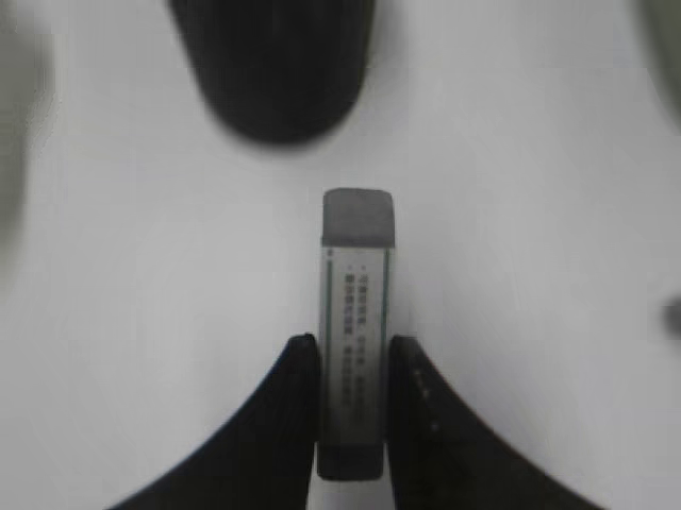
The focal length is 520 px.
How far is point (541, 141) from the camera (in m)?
0.227
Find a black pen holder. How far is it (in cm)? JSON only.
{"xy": [271, 64], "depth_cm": 17.2}
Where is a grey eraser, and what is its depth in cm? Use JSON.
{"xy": [359, 288], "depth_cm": 10.6}
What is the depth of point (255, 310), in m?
0.209
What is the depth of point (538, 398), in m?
0.208
